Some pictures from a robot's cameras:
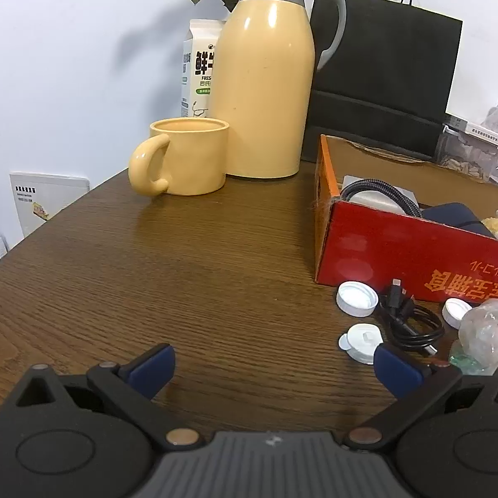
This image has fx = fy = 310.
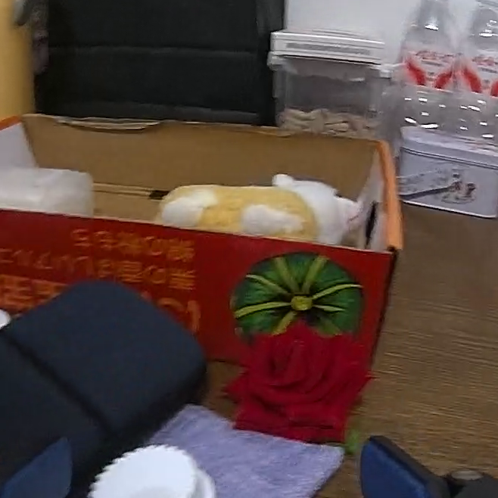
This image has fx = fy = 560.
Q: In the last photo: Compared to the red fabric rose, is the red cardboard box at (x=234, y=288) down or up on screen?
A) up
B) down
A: A
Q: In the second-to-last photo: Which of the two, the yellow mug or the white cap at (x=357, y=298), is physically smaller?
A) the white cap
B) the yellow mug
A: A
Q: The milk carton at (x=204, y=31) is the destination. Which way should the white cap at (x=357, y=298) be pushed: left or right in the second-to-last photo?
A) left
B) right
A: A
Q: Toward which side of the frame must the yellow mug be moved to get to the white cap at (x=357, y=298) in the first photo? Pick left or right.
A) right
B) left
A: A
